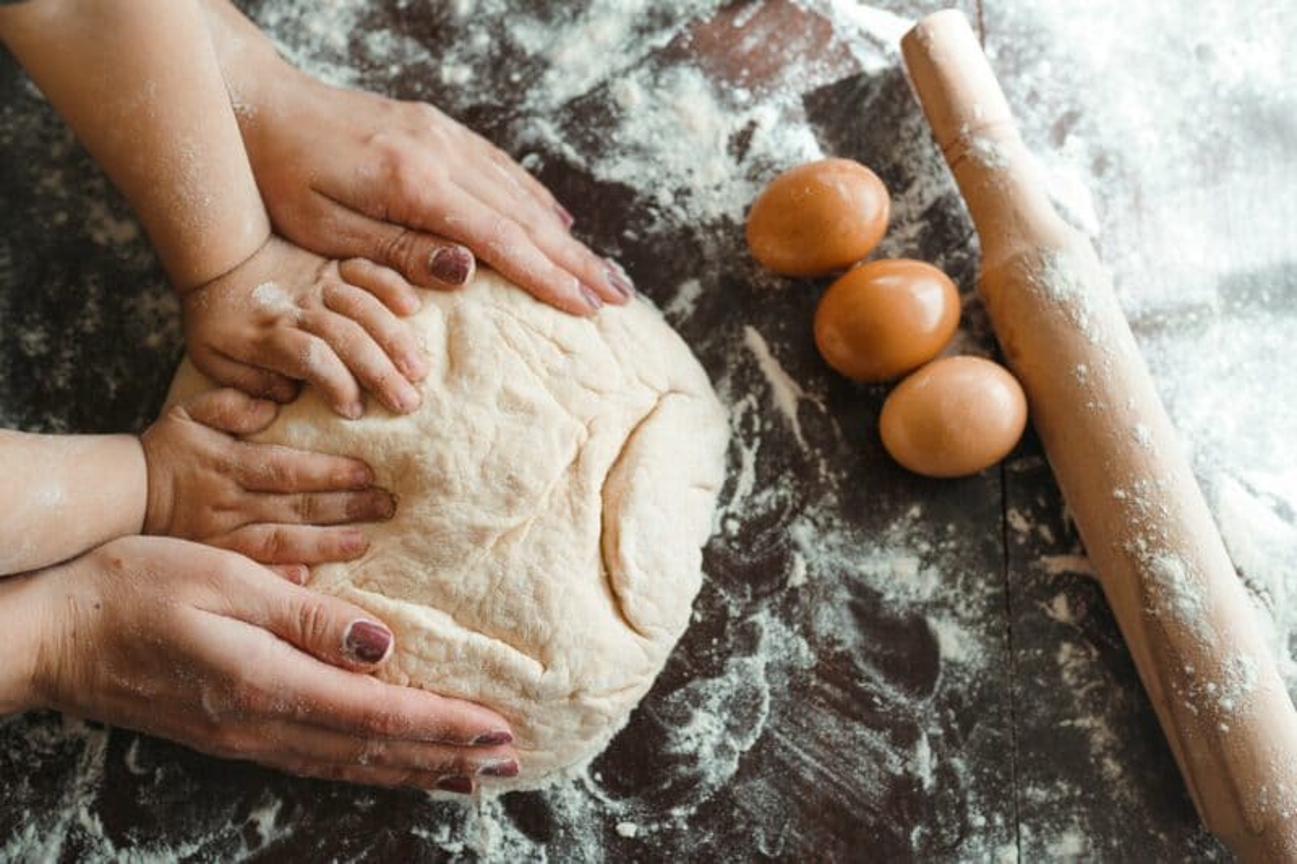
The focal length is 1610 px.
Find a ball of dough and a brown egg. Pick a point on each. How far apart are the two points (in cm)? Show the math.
Ball of dough: at (532, 509), depth: about 59.7 cm
Brown egg: at (954, 417), depth: about 61.2 cm
Difference across the image: about 16.3 cm
Depth difference = 61.2 - 59.7 = 1.5 cm
Distance = sqrt(difference across the image^2 + depth difference^2) = sqrt(16.3^2 + 1.5^2) = 16.4 cm
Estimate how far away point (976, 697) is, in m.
0.637
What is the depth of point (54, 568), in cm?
58.6
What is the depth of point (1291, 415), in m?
0.661
